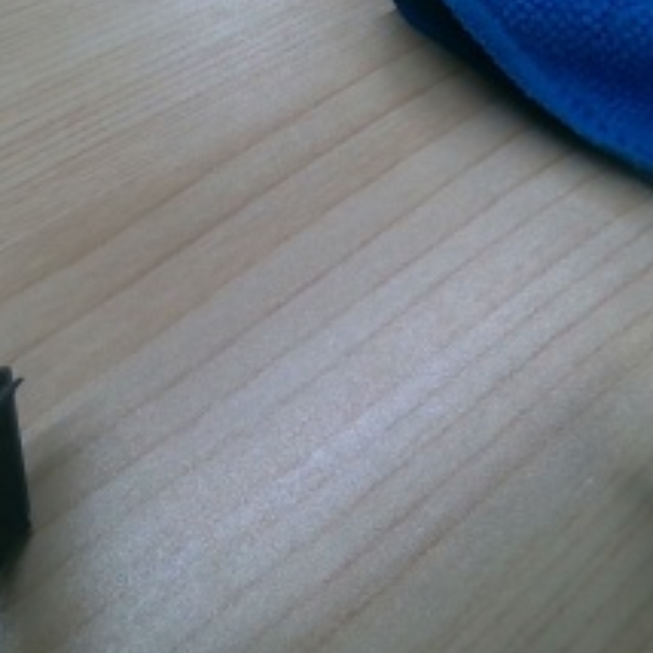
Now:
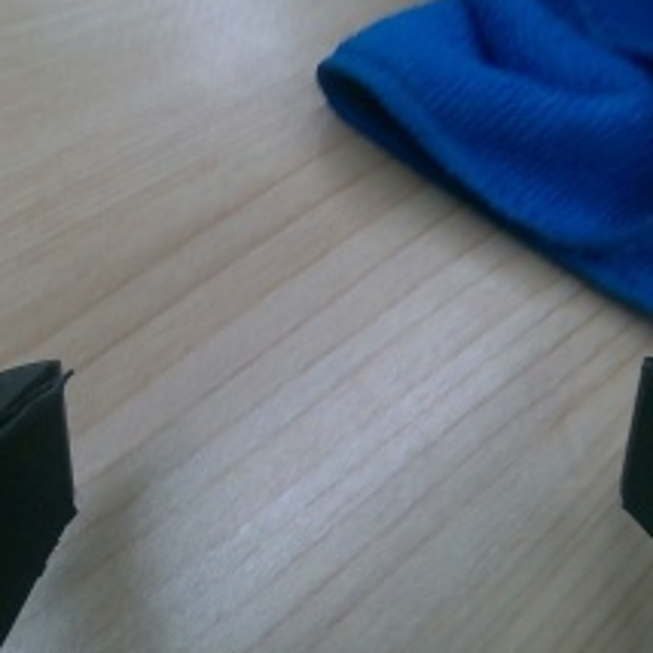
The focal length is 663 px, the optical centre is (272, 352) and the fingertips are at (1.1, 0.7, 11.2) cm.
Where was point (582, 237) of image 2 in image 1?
out of view
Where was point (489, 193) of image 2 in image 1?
[571, 118]
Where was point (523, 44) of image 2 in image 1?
out of view
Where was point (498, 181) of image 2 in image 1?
[581, 104]
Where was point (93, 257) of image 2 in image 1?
[140, 165]
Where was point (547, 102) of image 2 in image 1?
[652, 13]
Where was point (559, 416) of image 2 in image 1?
out of view
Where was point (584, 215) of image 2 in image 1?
out of view
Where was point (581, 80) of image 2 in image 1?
out of view
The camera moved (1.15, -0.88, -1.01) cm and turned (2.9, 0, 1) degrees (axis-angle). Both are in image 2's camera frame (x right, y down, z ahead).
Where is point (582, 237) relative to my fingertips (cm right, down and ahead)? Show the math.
Match in image 1: out of view, so can't triangulate
Depth ≈ 12.8 cm
Right of the camera = (x − centre x) × depth ÷ focal length = (582 − 272) × 12.8 ÷ 663 = 6.0 cm
Down from the camera = (y − centre y) × depth ÷ focal length = (237 − 352) × 12.8 ÷ 663 = -2.2 cm
Offset = (right, down, depth) − fingertips = (6.0, -2.2, 12.8) − (1.1, 0.7, 11.2) = (4.9, -2.9, 1.6) cm
Between the fingers? no
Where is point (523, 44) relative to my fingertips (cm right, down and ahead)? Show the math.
Match in image 1: out of view, so can't triangulate
Depth ≈ 13.4 cm
Right of the camera = (x − centre x) × depth ÷ focal length = (523 − 272) × 13.4 ÷ 663 = 5.1 cm
Down from the camera = (y − centre y) × depth ÷ focal length = (44 − 352) × 13.4 ÷ 663 = -6.2 cm
Offset = (right, down, depth) − fingertips = (5.1, -6.2, 13.4) − (1.1, 0.7, 11.2) = (4.0, -6.9, 2.2) cm
Between the fingers? no
